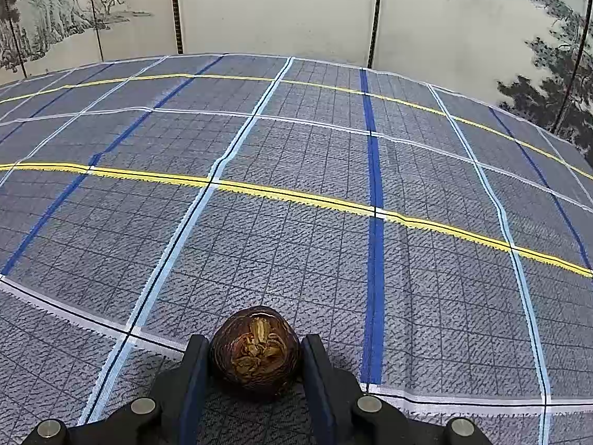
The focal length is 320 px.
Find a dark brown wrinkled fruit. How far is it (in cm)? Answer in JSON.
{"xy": [253, 355], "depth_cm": 10.7}
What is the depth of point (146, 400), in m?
0.077
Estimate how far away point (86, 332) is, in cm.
13.4
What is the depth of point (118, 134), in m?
0.255
